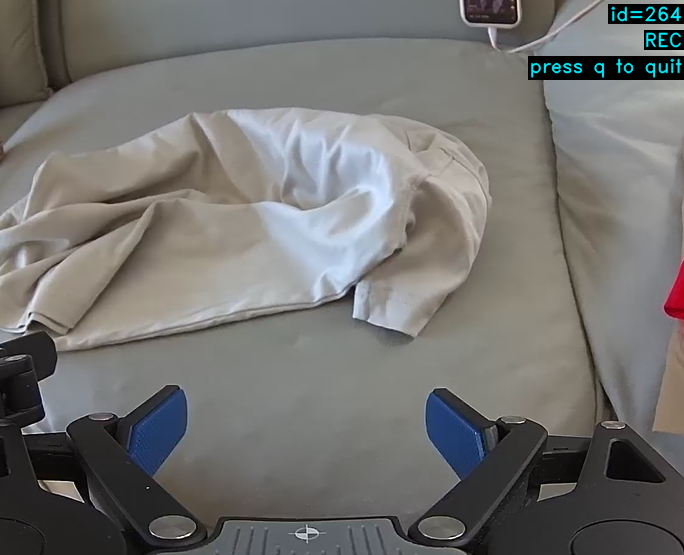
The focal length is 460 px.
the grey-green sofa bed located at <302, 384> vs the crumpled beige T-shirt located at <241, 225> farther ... crumpled beige T-shirt
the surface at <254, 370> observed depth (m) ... 0.279
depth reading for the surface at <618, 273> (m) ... 0.293
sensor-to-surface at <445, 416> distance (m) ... 0.117
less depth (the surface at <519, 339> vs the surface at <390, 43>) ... surface at <519, 339>
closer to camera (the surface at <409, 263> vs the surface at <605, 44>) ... surface at <409, 263>
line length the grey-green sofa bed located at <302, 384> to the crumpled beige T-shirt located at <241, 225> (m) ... 0.147
